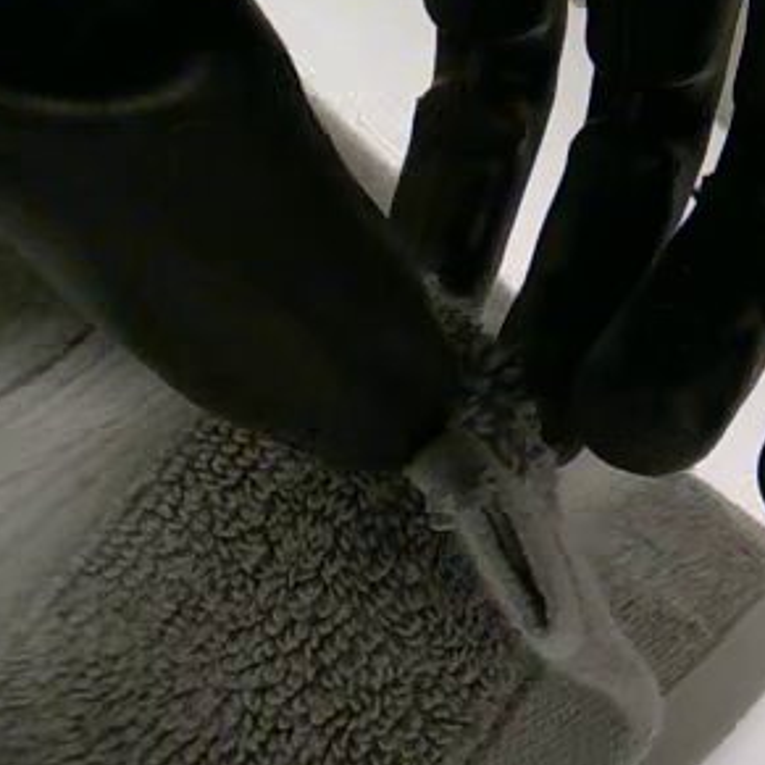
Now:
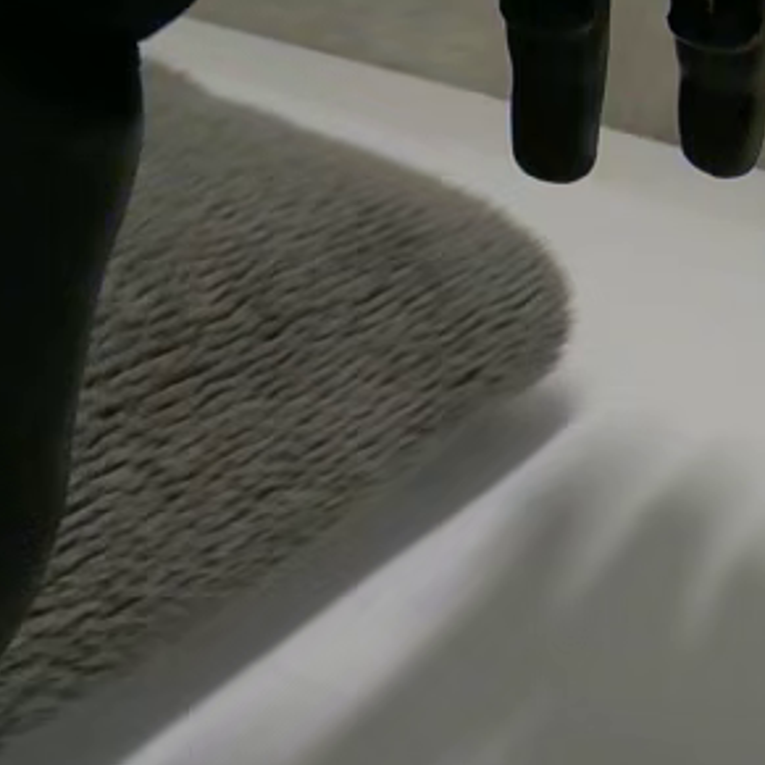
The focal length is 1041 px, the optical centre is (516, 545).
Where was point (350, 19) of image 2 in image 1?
out of view
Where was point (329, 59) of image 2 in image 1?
out of view
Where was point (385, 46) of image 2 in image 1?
out of view
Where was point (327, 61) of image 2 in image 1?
out of view
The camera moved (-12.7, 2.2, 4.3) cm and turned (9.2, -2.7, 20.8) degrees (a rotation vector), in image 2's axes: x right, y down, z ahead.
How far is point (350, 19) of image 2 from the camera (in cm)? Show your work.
Same point in image 1: out of view, so can't triangulate
Depth by eye ~ 70.9 cm
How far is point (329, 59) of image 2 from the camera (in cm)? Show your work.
Same point in image 1: out of view, so can't triangulate
Depth by eye ~ 71.0 cm
